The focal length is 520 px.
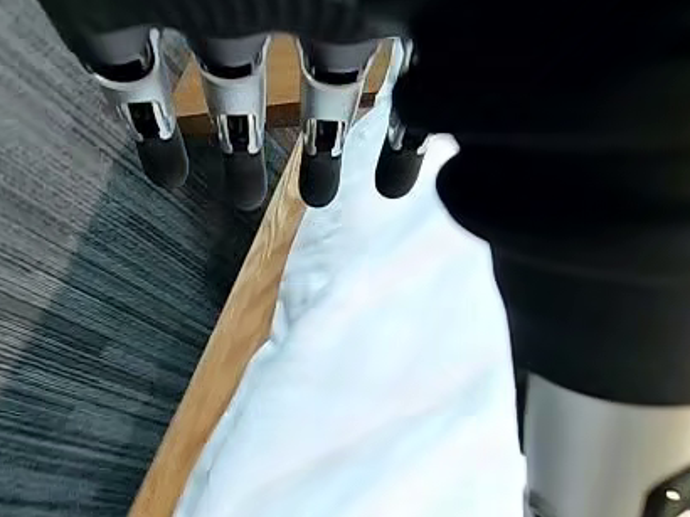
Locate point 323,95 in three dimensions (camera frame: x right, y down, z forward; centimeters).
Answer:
(-0.6, -4.7, 15.9)

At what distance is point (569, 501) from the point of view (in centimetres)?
8.0

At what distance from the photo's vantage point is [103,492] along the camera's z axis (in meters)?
0.75

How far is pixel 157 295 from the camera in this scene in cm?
79.9

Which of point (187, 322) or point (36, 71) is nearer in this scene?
point (36, 71)

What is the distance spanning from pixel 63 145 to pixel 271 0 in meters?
0.70

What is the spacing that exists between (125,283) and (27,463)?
0.27 m

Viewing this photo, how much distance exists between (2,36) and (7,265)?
0.26 meters

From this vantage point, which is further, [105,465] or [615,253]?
[105,465]

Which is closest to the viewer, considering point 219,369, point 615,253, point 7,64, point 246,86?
point 615,253

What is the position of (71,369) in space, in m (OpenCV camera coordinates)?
(-0.376, 0.153, 0.701)

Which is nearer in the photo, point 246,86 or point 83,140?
point 246,86

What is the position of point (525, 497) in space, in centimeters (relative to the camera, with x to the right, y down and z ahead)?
(3.1, 4.2, 8.9)

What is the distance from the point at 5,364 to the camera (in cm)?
63.5

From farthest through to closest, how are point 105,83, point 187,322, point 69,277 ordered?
1. point 187,322
2. point 69,277
3. point 105,83

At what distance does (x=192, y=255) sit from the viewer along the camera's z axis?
84.6 cm

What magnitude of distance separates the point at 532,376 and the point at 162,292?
31.20 inches

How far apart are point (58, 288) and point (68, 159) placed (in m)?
0.17

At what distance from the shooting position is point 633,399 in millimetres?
68

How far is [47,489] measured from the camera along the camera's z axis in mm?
683

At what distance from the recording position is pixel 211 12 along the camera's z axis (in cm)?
7.5

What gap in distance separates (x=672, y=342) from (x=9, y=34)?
2.444 ft

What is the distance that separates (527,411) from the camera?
8.1 cm
